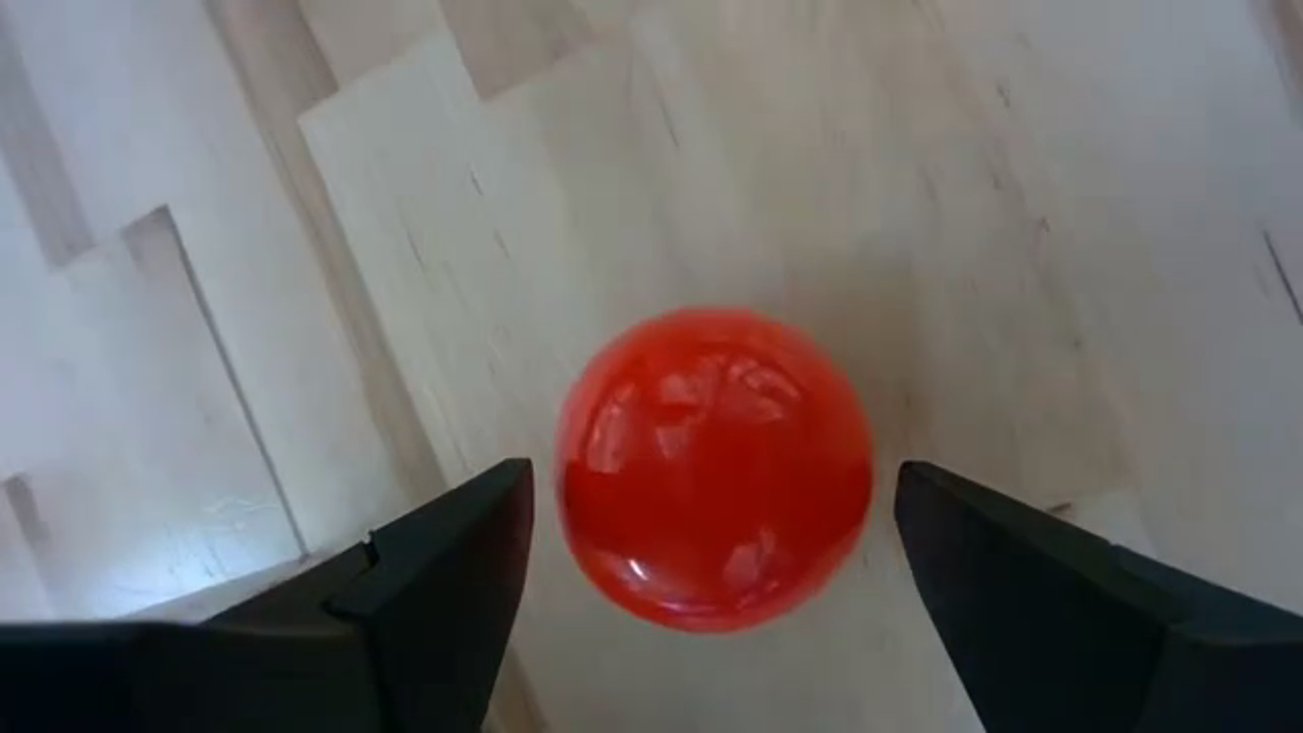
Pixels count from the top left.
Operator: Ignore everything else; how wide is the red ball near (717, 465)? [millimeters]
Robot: 51
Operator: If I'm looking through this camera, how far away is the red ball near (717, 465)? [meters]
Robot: 0.100
